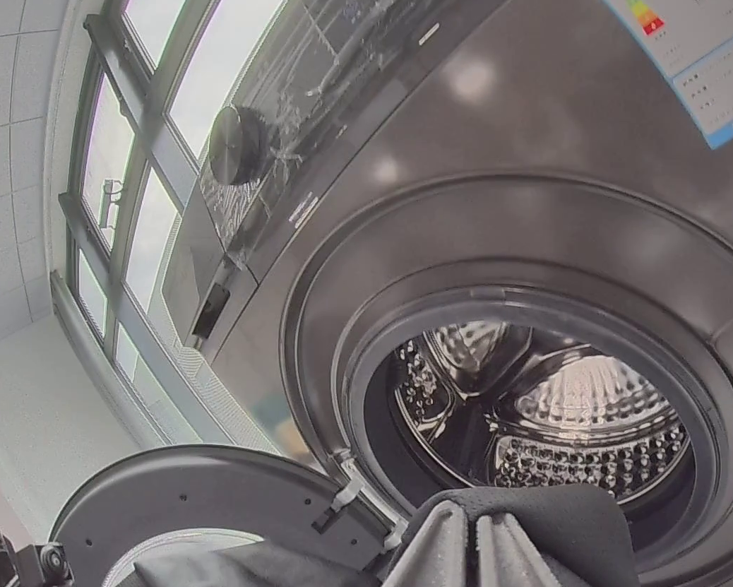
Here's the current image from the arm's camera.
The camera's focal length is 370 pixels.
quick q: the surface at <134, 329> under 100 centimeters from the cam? No.
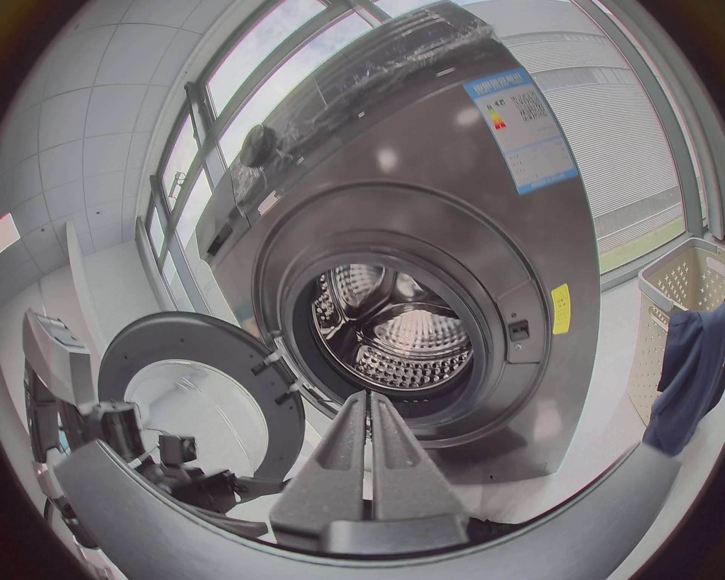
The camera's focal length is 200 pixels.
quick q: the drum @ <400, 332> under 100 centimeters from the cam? Yes.
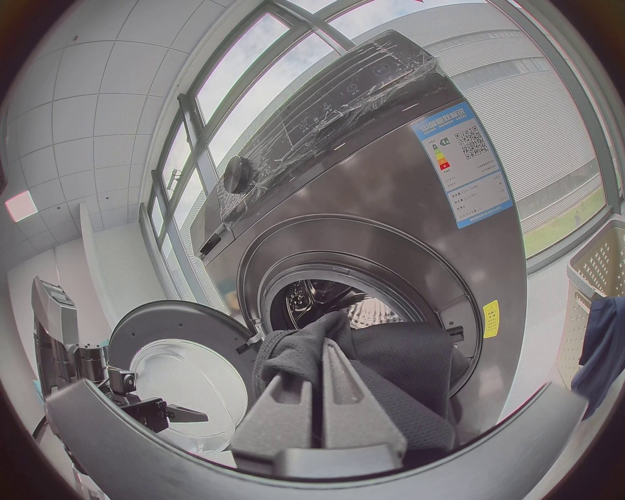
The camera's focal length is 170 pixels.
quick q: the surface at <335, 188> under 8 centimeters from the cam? No.
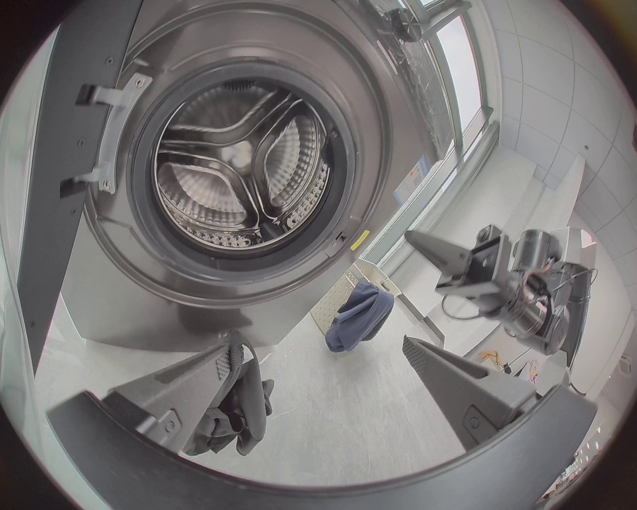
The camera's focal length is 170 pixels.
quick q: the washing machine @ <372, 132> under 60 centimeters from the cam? Yes.
